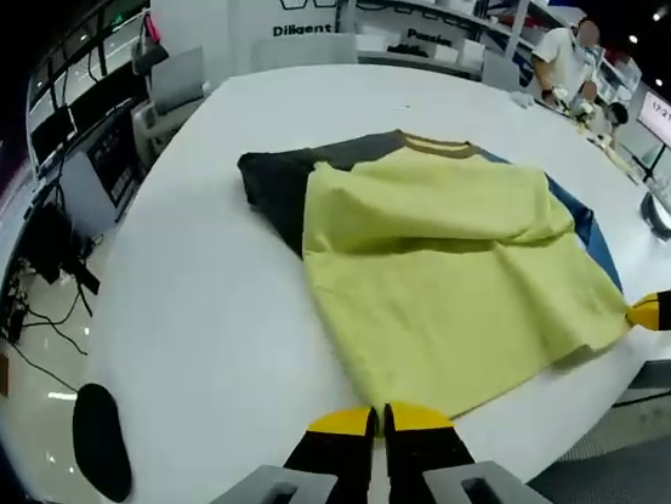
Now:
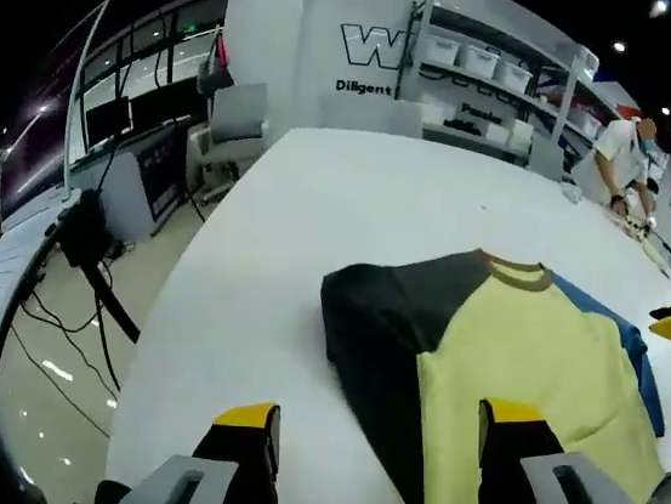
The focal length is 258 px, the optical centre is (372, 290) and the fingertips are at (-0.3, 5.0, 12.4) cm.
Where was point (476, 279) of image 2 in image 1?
[387, 148]
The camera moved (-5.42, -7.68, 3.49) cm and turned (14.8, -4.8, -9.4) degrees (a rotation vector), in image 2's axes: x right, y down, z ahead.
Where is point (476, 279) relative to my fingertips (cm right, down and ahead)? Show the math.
Match in image 1: (387, 148)
Lens distortion: large, but it has little effect on this depth
Without the rotation = (387, 148) rotated by (-14.8, 4.8, 9.4) degrees = (422, 230)
Shift in x = 422 - 476 = -54 px
Pixels from centre = 422 - 372 = 50 px
Depth = (focal length · move right - pixels from centre · move ahead) / shift = (258 · (-5.42) - 50 · 3.49) / (-54) = (-1398.36 - 174.5) / (-54) = -1572.86 / (-54) = 29.1 cm
Right of the camera ≈ 12.4 cm
Down from the camera ≈ -1.2 cm
From the fingertips = (right, down, depth) - fingertips = (12.4, -1.2, 29.1) - (-0.3, 5.0, 12.4) = (12.7, -6.2, 16.7) cm
Between the fingers? no
